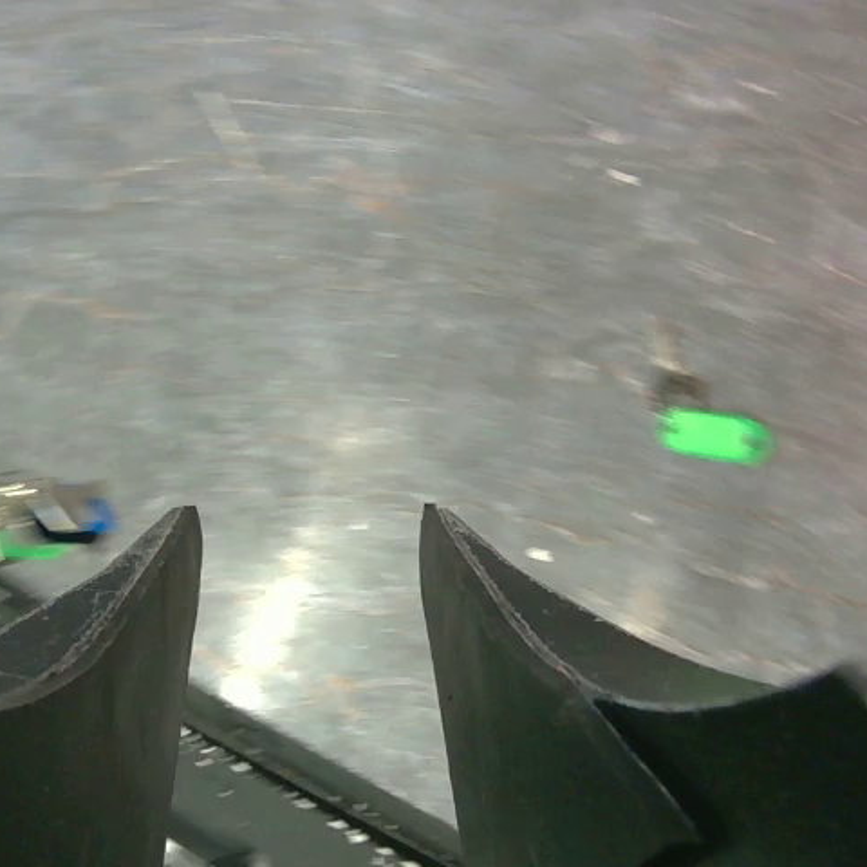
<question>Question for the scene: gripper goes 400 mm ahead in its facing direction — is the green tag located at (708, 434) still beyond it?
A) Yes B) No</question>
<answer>B) No</answer>
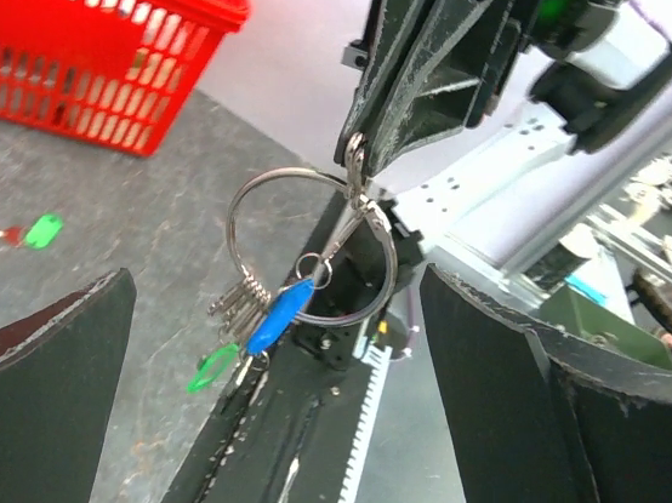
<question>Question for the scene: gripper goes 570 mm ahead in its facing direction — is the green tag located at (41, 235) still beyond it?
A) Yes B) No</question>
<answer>B) No</answer>
